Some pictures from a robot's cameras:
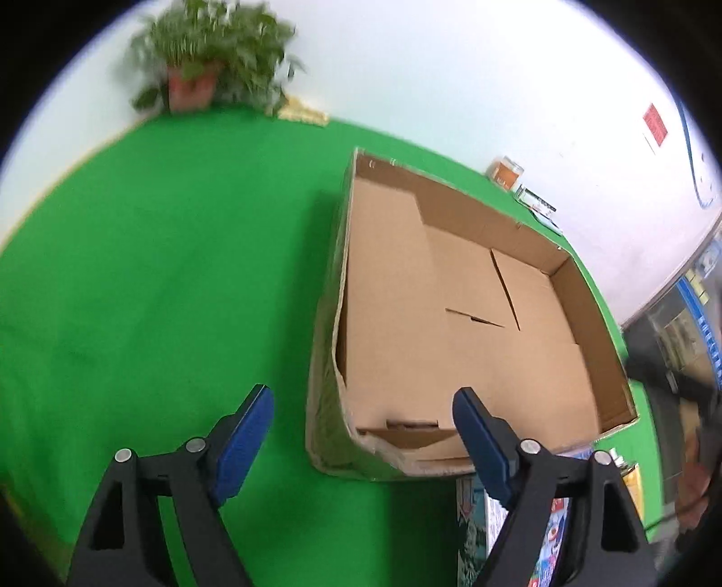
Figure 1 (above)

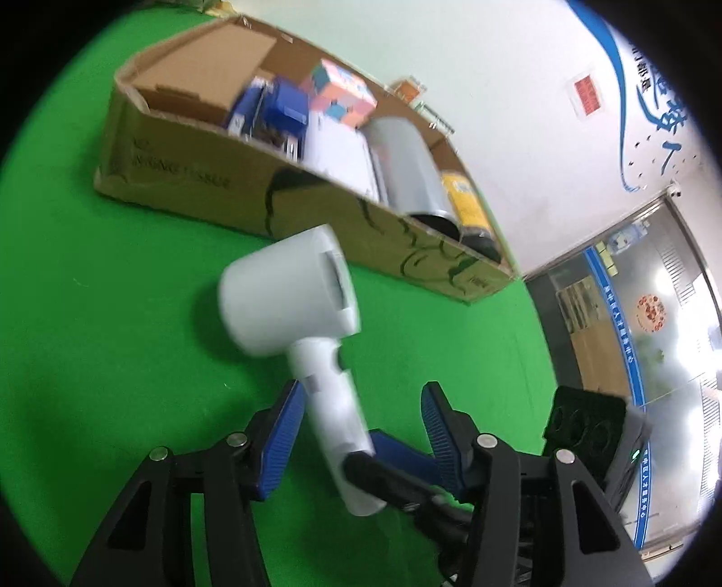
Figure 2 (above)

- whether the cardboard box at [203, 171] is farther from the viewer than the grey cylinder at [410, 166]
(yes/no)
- no
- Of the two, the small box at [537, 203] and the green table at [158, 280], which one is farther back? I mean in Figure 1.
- the small box
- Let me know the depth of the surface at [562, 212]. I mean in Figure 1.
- about 90.6 centimetres
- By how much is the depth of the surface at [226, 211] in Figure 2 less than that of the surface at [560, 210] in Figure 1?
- 73.7 centimetres
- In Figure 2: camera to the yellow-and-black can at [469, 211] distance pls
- about 26.1 centimetres
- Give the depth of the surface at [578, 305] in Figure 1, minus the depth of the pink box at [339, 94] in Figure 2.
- 18.2 centimetres
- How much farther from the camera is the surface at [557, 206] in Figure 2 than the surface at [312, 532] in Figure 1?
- 125.6 centimetres
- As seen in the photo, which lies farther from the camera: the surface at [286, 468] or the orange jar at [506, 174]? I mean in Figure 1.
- the orange jar at [506, 174]
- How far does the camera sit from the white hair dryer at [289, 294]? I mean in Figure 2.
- about 11.9 centimetres
